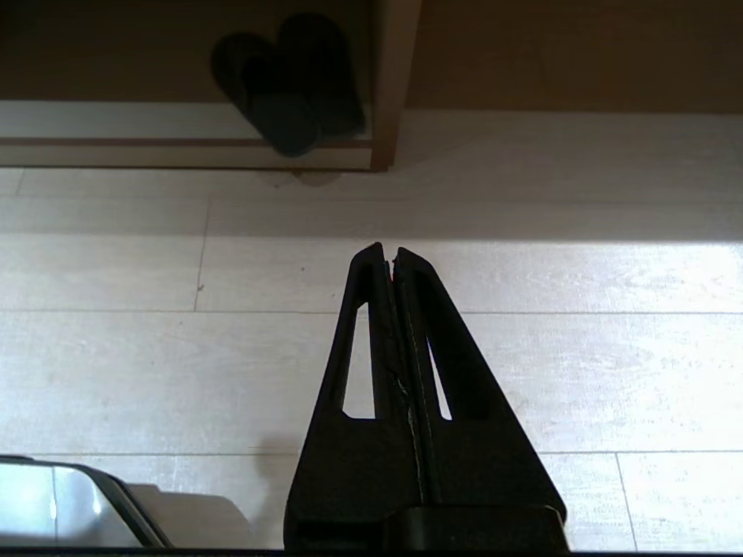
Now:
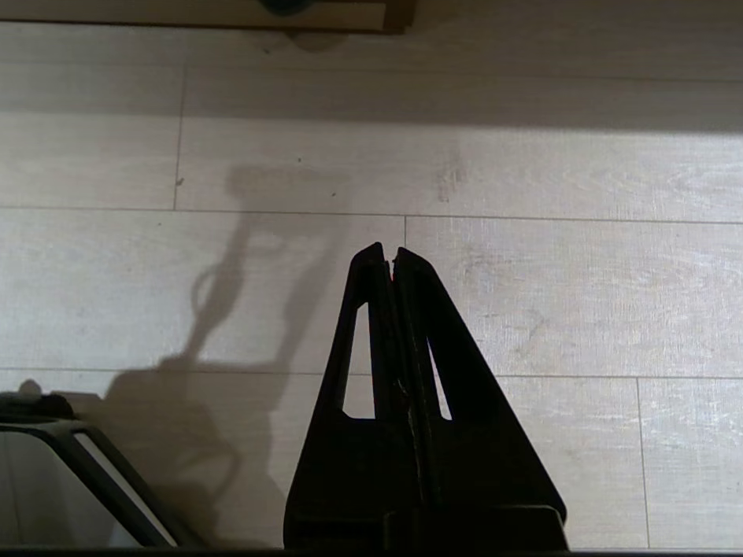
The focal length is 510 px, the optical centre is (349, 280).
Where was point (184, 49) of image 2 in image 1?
[210, 186]
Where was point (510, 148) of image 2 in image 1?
[480, 256]
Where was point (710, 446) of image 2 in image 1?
[696, 519]
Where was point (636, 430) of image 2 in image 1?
[622, 504]
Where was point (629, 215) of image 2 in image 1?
[587, 308]
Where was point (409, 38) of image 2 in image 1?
[391, 174]
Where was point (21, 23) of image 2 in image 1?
[80, 169]
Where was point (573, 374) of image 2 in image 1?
[556, 451]
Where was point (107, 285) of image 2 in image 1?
[131, 377]
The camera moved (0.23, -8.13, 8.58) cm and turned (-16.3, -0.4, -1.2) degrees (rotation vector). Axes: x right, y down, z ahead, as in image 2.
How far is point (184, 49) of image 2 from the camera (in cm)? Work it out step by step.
Same point in image 1: (210, 186)
Lens distortion: small
Without the rotation = (210, 186) rotated by (16.3, 0.4, 1.2) degrees = (204, 20)
Disparity in y = 20 - 49 = -29 px
Pixels from centre = 20 - 280 = -260 px
Depth = (focal length * move down - pixels from centre * move ahead) / disparity = (510 * (-8.13) - (-260) * 8.58) / (-29) = (-4146.3 - (-2230.8)) / (-29) = -1915.5 / (-29) = 66.1 cm
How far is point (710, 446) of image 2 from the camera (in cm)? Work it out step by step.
Same point in image 1: (696, 519)
Lens distortion: small
Without the rotation = (696, 519) rotated by (16.3, 0.4, 1.2) degrees = (668, 366)
Disparity in y = 366 - 446 = -80 px
Pixels from centre = 366 - 280 = 86 px
Depth = (focal length * move down - pixels from centre * move ahead) / disparity = (510 * (-8.13) - 86 * 8.58) / (-80) = (-4146.3 - 737.88) / (-80) = -4884.18 / (-80) = 61.1 cm
